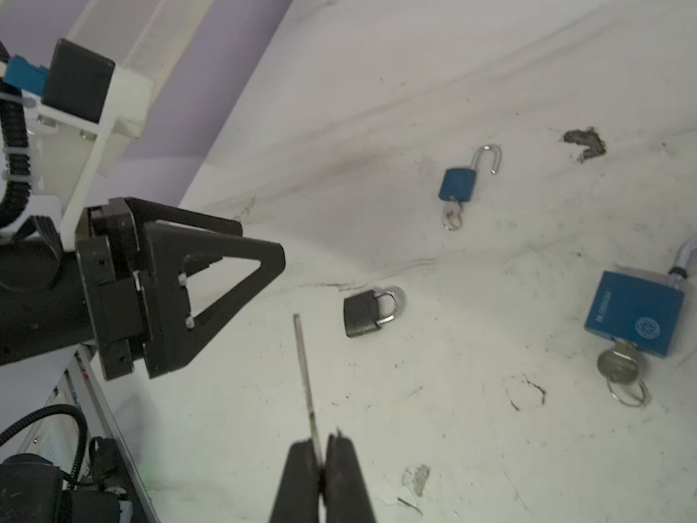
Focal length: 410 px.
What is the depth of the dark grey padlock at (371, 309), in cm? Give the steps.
Actual span ≈ 5.2 cm
Edges: (343, 320), (403, 299)
Apparent span = √((403 − 343)² + (320 − 299)²) = 64 px
Distance from the camera = focal length × actual span ÷ apparent span = 410 × 5.2 ÷ 64 = 33.3 cm
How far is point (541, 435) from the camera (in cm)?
23.9
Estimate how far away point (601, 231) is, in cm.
26.3
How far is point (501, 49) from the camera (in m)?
0.38
